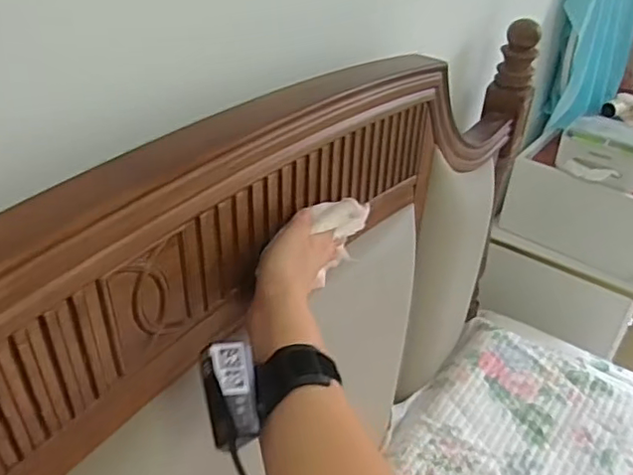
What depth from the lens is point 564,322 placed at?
1.490 metres

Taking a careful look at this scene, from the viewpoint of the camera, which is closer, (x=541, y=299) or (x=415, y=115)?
(x=415, y=115)

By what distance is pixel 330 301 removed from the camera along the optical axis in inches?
32.60

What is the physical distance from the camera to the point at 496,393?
1111mm

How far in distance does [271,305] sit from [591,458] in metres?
0.809

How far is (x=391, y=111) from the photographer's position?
0.660m

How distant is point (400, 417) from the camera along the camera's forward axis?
1.060m

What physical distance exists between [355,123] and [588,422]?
790mm

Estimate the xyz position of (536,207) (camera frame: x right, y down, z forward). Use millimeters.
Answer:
(559, -77, 1497)

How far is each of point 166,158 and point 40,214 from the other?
0.333 feet

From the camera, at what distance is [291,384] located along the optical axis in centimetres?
41.7

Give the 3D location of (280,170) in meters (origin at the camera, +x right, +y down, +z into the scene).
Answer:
(-0.032, -0.059, 0.517)

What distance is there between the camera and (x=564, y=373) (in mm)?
1154

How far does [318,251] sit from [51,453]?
267mm

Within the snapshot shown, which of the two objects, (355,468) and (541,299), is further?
(541,299)

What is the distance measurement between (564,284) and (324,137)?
3.626ft

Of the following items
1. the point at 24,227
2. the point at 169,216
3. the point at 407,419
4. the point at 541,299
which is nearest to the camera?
the point at 24,227

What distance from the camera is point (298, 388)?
41.4 cm

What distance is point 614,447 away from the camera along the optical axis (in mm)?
1029

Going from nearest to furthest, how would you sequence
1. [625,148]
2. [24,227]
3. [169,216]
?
[24,227] → [169,216] → [625,148]

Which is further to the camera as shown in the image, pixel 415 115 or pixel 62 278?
pixel 415 115

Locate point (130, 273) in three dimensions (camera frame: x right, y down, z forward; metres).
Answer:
(-0.131, 0.025, 0.411)

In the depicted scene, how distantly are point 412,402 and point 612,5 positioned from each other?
112.7 cm
